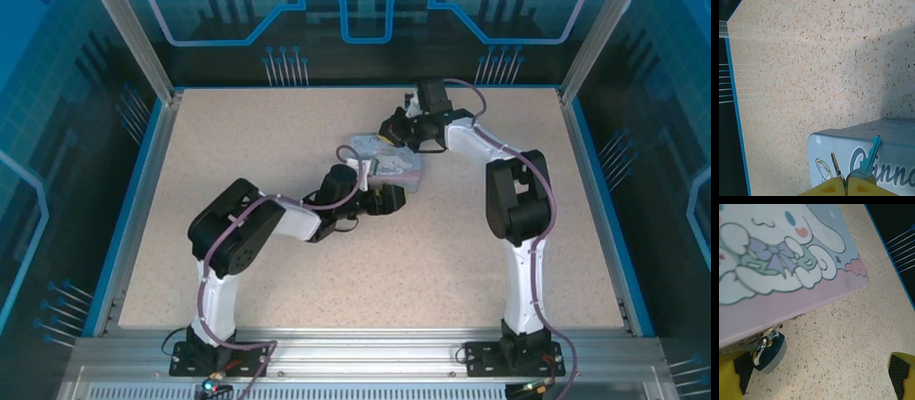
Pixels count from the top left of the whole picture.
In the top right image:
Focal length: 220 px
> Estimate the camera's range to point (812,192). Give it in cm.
7.6
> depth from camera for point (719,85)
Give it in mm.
683
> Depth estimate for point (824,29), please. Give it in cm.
25.6
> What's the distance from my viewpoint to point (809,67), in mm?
292
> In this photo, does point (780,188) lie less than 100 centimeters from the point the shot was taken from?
yes
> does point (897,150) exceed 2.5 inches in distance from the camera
yes
